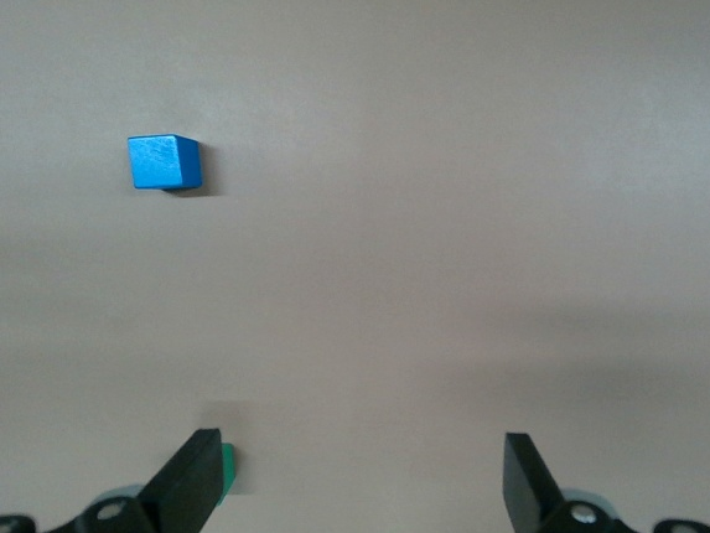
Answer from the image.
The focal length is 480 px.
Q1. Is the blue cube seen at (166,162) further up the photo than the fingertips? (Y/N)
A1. Y

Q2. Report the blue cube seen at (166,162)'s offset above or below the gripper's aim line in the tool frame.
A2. 12.8 centimeters up

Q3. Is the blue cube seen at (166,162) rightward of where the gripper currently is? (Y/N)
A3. N

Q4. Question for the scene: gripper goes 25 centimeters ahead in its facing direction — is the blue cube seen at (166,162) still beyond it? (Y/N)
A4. Y

